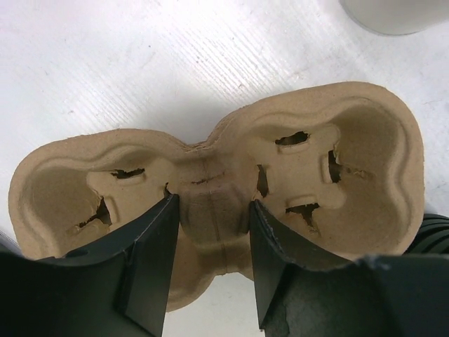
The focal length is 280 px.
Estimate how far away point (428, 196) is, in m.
0.245
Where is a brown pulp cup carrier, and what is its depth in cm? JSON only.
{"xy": [351, 154], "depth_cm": 16.4}
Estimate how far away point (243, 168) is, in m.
0.151
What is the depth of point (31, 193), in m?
0.144
